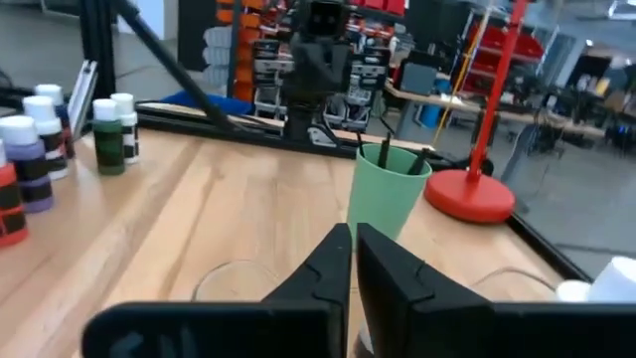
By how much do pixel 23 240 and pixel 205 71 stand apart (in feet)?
7.89

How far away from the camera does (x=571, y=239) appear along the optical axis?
7.616ft

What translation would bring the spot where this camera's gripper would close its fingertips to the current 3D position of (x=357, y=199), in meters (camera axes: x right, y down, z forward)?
(0.033, 0.003, 0.259)

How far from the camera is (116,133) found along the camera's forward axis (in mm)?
420

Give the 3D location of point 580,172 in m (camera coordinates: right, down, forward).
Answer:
(3.033, -0.092, 3.711)

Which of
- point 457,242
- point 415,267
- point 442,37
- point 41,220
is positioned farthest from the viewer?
point 442,37

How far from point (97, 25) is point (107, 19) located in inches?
0.73

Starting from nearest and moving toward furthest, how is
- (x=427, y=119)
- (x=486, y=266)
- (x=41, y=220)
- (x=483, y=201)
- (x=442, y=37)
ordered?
(x=41, y=220) < (x=486, y=266) < (x=483, y=201) < (x=427, y=119) < (x=442, y=37)

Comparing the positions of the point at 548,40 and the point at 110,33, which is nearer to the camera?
the point at 110,33

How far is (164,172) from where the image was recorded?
474 millimetres

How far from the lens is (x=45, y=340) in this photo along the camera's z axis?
0.764 ft

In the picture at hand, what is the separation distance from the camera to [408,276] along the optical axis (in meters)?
0.07

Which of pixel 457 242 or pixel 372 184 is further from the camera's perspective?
pixel 457 242

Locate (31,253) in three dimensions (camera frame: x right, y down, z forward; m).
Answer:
(-0.269, 0.068, 0.299)

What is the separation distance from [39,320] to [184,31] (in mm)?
3561

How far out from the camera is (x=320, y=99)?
2.043 ft

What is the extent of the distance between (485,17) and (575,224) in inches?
103.74

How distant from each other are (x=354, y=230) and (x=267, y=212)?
132 millimetres

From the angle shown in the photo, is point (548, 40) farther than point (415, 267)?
Yes

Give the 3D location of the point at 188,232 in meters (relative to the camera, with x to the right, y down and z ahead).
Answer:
(-0.150, 0.059, 0.369)

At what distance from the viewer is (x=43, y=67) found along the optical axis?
2.81m

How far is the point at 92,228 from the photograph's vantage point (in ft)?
1.13

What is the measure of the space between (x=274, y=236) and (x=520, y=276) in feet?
1.06

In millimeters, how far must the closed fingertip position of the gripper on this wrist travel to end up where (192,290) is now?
243

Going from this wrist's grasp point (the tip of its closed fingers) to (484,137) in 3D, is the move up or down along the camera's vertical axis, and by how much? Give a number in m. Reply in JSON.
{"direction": "up", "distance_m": 0.086}

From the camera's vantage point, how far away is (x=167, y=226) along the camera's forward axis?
37.2 centimetres

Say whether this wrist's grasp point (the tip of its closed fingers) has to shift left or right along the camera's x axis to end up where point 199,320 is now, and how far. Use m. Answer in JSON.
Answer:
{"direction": "left", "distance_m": 0.024}
